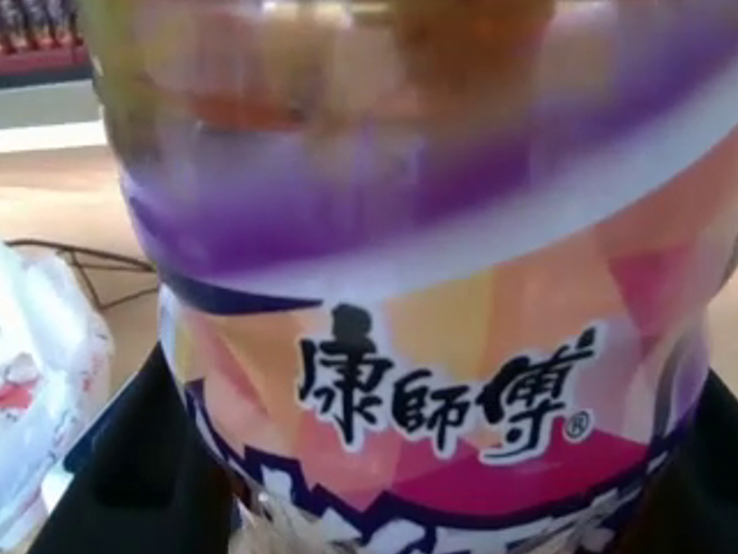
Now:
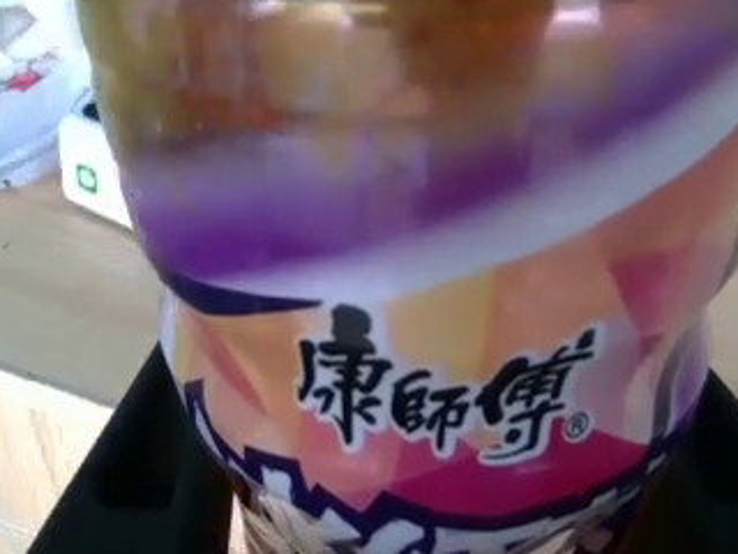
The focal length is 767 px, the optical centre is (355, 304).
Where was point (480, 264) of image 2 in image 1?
moved
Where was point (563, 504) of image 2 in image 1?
on the gripper
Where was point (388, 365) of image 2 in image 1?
moved
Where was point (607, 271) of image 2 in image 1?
on the gripper
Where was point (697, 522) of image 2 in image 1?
on the gripper
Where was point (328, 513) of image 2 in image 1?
on the gripper
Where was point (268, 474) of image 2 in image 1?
on the gripper
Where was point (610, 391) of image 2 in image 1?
on the gripper
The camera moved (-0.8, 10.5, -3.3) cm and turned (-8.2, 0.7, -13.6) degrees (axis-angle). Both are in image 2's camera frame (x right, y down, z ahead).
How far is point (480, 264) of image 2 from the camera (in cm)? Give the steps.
In image 1: it moved, so can't triangulate
Depth ≈ 6.2 cm
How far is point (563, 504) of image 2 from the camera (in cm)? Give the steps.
In image 1: it moves with the camera, so can't triangulate
Depth ≈ 7.8 cm
